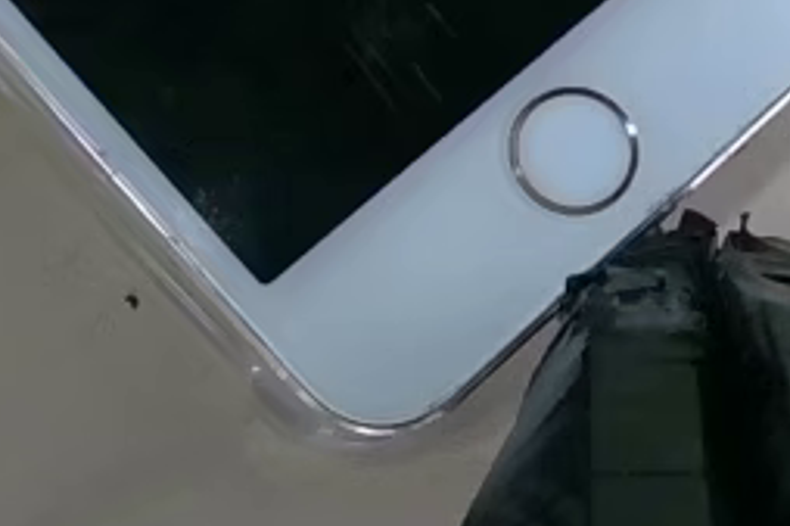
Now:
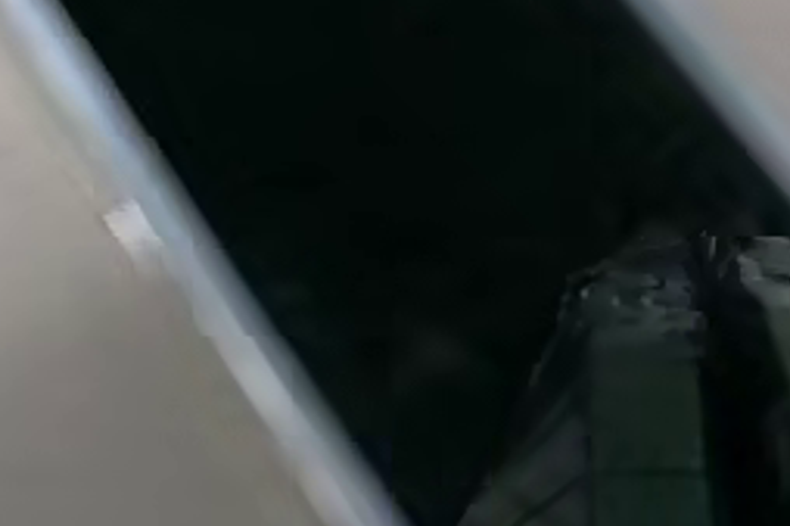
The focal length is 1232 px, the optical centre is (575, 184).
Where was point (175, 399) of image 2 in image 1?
out of view
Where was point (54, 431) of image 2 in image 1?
out of view
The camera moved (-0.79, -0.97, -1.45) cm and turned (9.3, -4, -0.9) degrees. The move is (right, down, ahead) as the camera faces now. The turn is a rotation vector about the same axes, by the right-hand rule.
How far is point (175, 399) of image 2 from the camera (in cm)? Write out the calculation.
In image 1: out of view, so can't triangulate
Estimated depth ≈ 11.5 cm
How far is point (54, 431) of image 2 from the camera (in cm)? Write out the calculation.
In image 1: out of view, so can't triangulate
Estimated depth ≈ 11.3 cm
